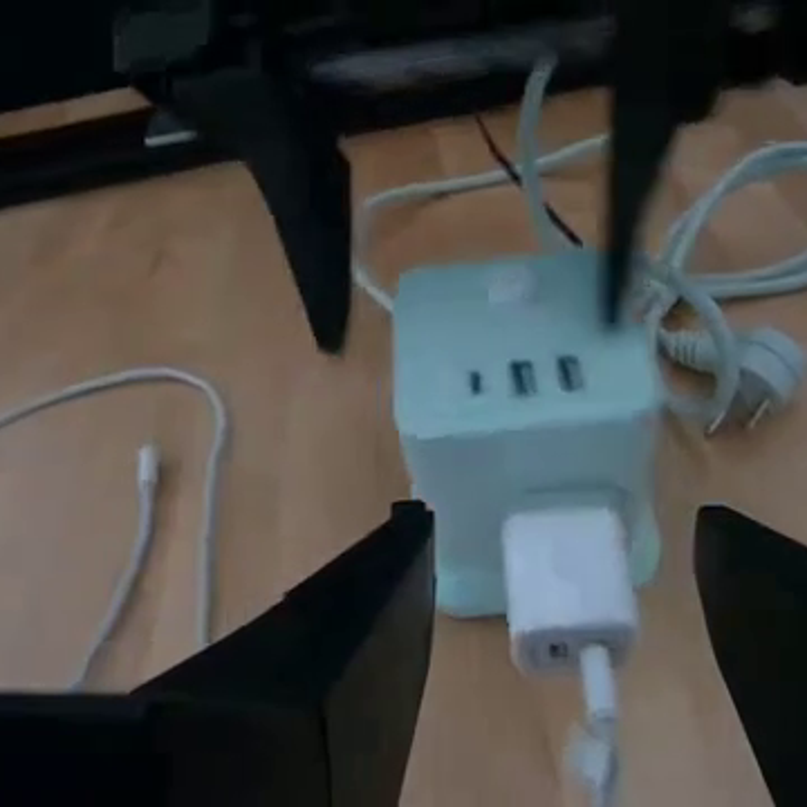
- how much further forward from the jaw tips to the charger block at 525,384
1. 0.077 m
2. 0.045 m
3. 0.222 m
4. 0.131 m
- 1. 0.077 m
